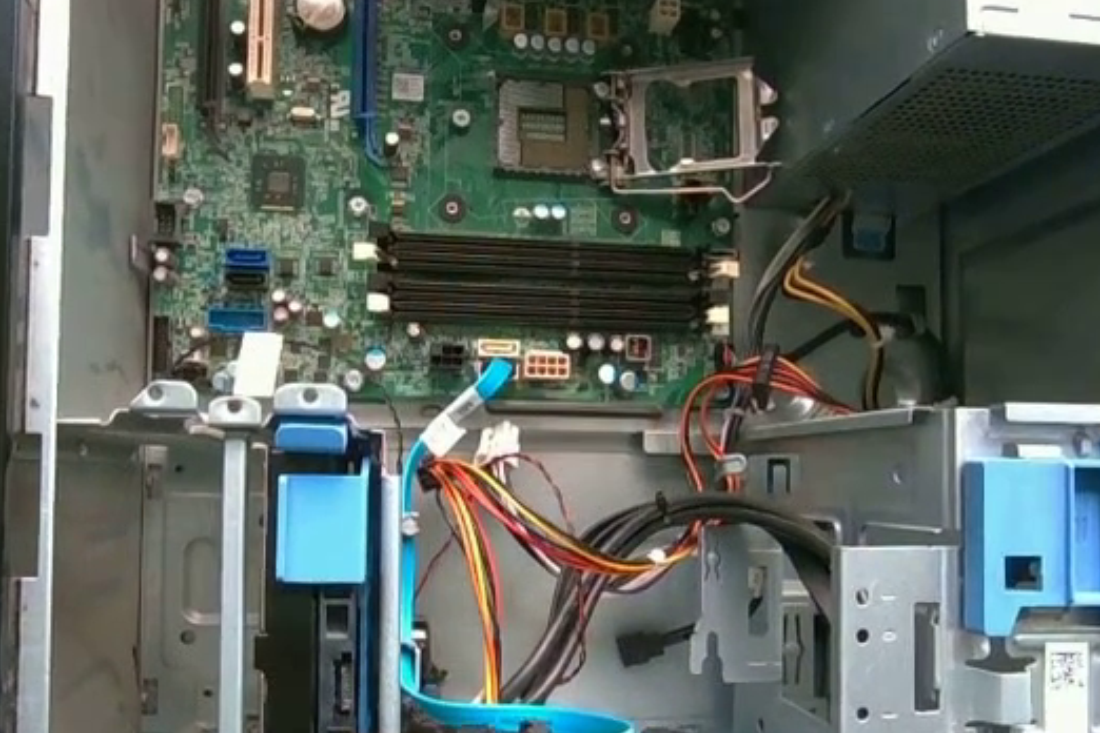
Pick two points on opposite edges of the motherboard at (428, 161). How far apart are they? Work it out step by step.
Real size: about 24.3 cm
Opposite edges: (159, 153), (749, 171)
Size in the image = sqrt((749 - 159)^2 + (171 - 153)^2) = 590 px
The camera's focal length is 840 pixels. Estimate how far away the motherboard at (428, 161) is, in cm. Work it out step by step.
Depth = focal length * real size / size in the image = 840 * 24.3 / 590 = 34.6 cm
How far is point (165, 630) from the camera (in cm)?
34.4
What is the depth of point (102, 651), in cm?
28.7
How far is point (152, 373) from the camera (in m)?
0.334
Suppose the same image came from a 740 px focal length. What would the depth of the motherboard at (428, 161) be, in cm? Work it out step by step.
Depth = focal length * real size / size in the image = 740 * 24.3 / 590 = 30.5 cm
